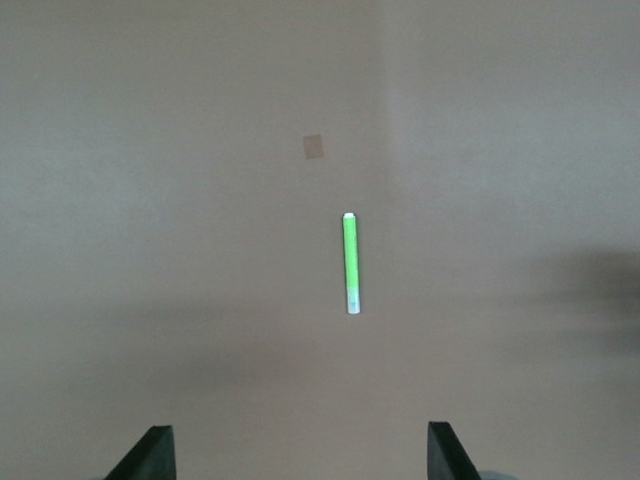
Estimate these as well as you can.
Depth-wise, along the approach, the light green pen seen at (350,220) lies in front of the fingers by 40 centimetres.
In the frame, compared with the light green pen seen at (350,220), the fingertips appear lower.
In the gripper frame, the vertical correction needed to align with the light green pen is 9 centimetres up.
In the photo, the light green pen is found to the right of the gripper.
